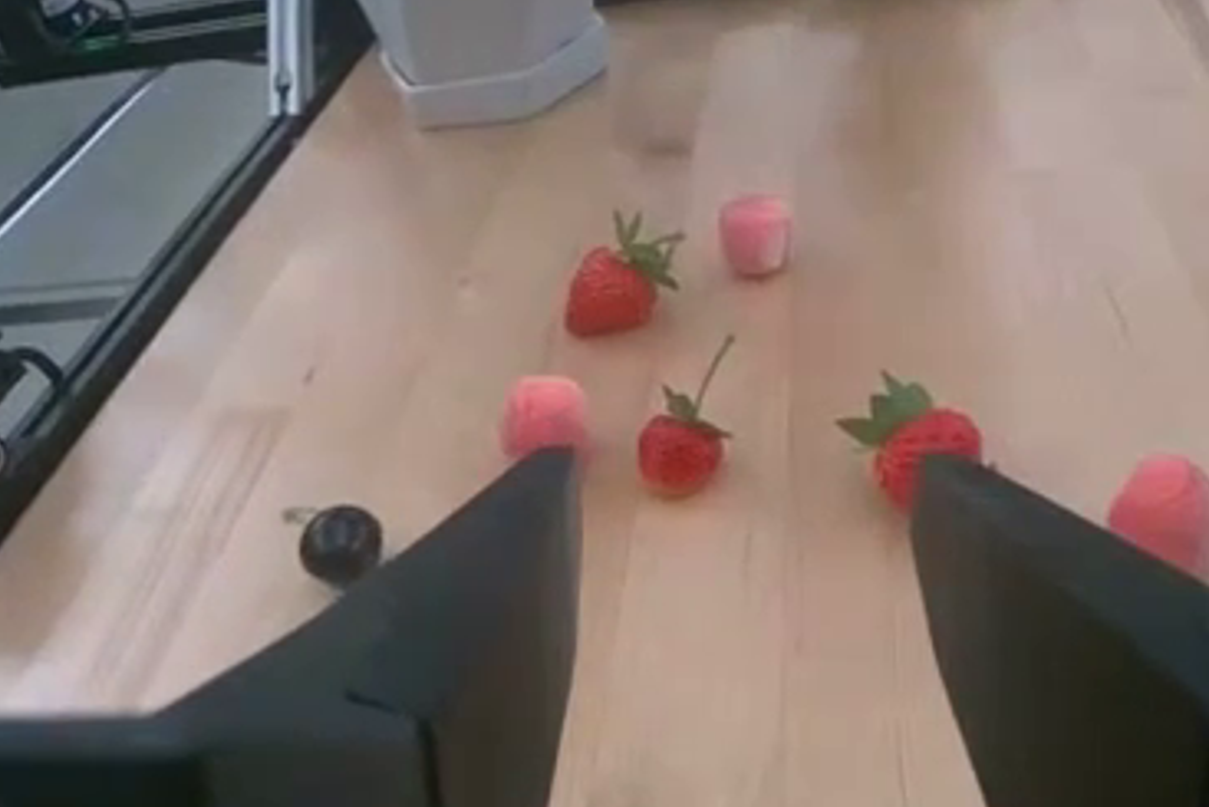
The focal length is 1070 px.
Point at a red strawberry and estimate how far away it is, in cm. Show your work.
Position in the image: (620, 271)
Opposite edges: (598, 335), (645, 240)
Apparent size = sqrt((645 - 598)^2 + (335 - 240)^2) = 106 px
Actual size ≈ 4.1 cm
Distance = focal length * actual size / apparent size = 1070 * 4.1 / 106 = 41.4 cm
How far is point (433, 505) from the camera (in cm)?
35.8
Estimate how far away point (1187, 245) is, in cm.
39.4
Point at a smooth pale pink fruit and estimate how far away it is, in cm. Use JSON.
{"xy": [1164, 515], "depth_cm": 27.7}
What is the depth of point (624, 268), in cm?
40.9
